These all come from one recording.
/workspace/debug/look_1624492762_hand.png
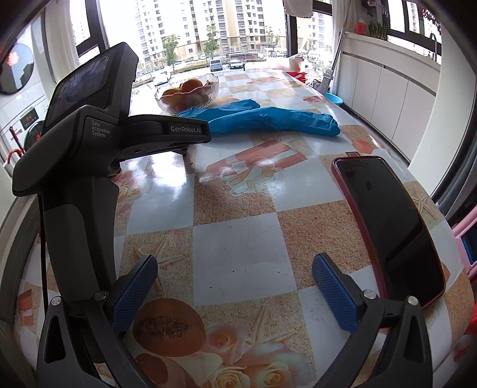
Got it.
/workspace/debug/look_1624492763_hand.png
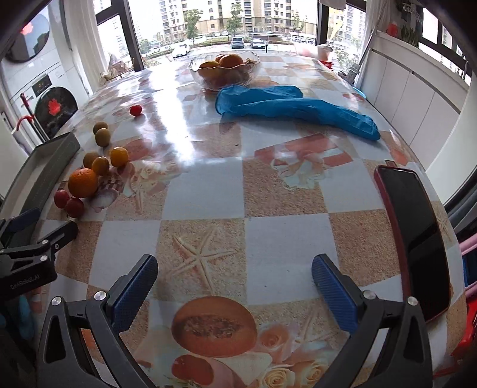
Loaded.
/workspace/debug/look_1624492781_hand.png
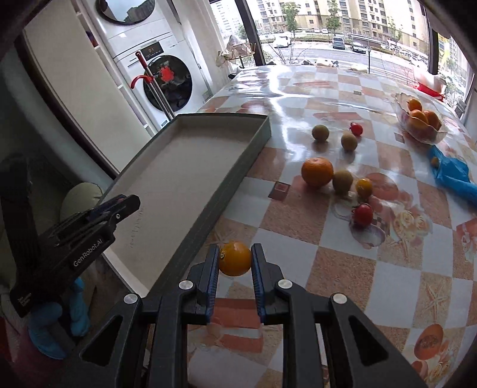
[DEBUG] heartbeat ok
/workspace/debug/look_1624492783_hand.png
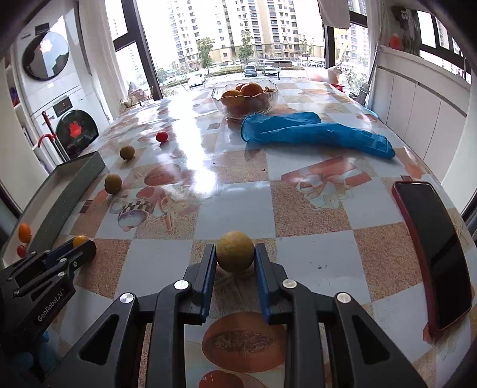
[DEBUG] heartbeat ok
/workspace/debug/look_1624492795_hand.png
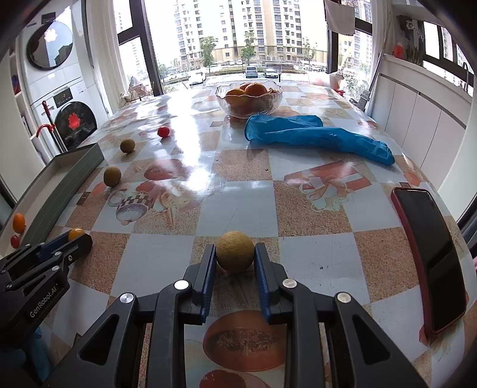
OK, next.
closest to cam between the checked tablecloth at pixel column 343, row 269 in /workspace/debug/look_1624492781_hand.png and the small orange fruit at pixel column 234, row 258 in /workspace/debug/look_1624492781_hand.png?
small orange fruit
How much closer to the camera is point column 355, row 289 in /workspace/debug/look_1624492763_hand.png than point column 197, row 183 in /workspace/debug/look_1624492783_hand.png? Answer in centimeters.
13
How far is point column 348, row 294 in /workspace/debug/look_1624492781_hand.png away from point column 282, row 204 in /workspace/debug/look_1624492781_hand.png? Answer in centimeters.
12
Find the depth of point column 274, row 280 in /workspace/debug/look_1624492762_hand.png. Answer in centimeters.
11
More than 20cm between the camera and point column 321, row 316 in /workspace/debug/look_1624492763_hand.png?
nope
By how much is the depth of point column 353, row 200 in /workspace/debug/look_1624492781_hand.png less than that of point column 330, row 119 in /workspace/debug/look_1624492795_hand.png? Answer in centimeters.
11
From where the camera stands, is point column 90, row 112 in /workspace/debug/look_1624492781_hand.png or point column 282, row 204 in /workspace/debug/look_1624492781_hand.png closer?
point column 282, row 204 in /workspace/debug/look_1624492781_hand.png
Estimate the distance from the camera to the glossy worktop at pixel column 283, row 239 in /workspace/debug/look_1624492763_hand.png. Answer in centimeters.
13
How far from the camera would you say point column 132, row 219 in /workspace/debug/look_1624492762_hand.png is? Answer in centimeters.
15
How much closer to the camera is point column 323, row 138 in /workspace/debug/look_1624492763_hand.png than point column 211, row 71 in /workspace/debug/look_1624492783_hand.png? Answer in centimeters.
249
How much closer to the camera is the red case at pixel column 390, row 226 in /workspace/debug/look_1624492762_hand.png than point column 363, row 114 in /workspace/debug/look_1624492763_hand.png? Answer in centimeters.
9
